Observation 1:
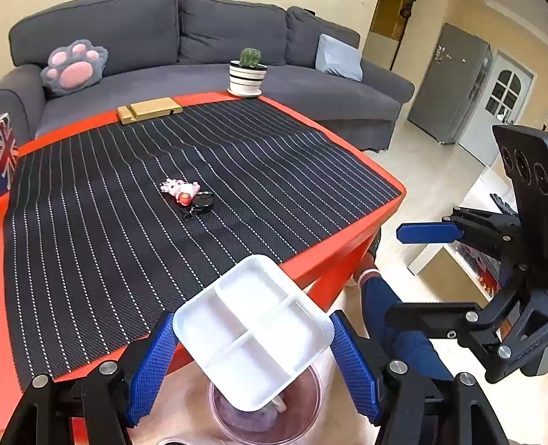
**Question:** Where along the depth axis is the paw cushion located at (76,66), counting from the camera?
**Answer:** 60.7cm

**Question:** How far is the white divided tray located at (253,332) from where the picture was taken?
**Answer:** 10.3cm

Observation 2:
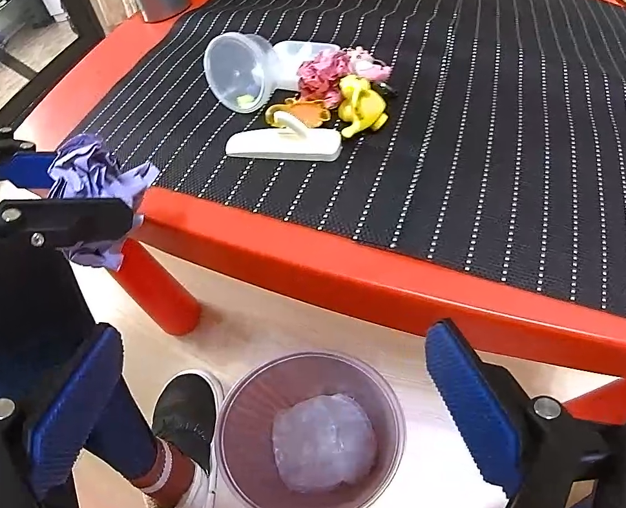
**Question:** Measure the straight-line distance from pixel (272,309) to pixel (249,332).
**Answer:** 6.0cm

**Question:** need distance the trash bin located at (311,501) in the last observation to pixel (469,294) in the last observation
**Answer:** 43.1cm

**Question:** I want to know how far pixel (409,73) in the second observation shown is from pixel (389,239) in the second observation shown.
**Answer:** 15.1cm

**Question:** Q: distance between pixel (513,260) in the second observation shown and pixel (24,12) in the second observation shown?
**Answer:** 308.8cm

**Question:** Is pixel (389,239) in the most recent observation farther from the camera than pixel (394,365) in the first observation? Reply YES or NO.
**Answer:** YES

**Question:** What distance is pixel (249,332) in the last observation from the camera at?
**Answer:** 69.7cm

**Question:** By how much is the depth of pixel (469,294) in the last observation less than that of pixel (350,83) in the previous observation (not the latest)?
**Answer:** 118.5cm

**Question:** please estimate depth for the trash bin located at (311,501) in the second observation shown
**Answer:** 46.6cm

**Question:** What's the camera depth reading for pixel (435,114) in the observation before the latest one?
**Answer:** 275.2cm

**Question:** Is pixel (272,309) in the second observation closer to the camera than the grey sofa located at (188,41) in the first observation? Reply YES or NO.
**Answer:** YES

